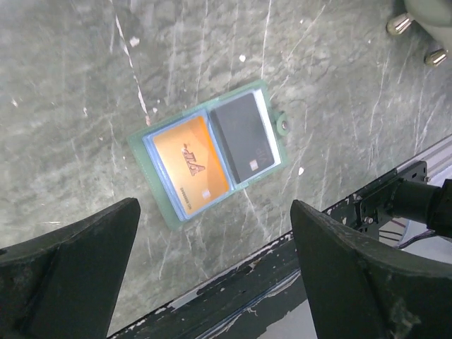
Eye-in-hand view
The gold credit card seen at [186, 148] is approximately 54 mm in width.
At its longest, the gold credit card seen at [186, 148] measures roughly 85 mm.
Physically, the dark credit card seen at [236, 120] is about 85 mm in length.
